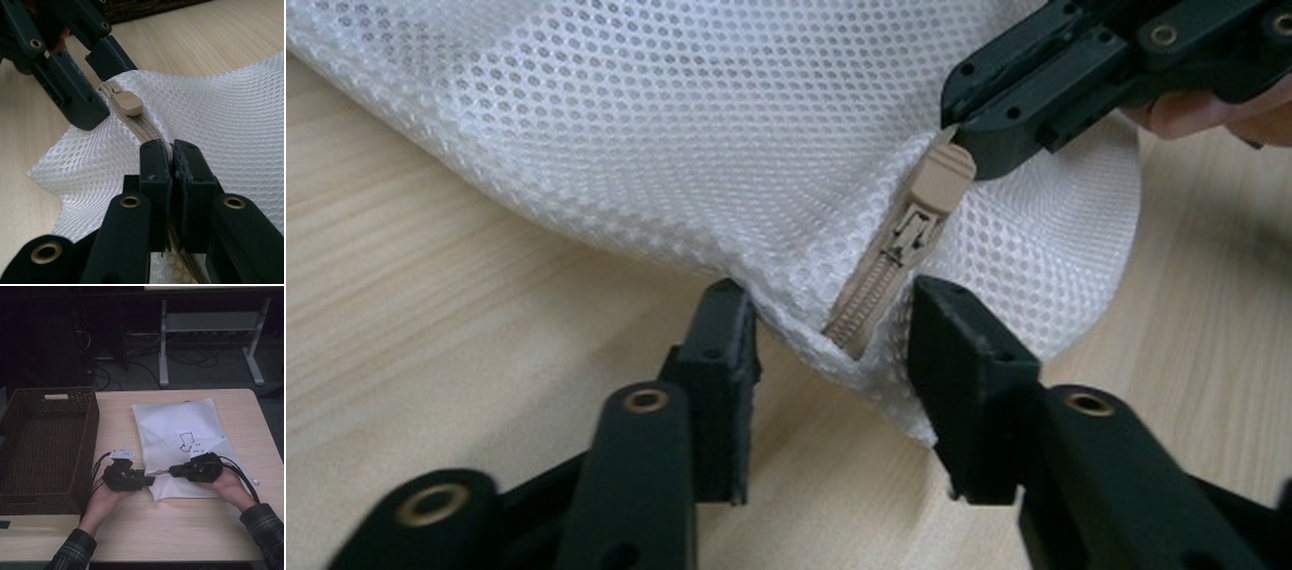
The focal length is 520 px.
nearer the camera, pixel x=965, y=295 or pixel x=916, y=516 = Pixel x=965, y=295
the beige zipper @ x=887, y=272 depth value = 10 cm
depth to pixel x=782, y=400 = 14 cm
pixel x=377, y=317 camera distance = 12 cm
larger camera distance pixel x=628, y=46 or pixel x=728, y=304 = Pixel x=628, y=46
